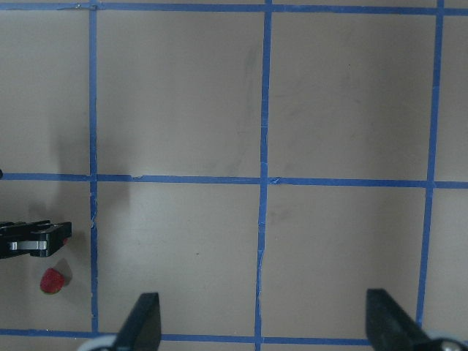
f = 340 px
A grasp on the red strawberry requires a jaw opening of about 2.9cm.
Looking through the camera, the red strawberry is about 47.1cm away.
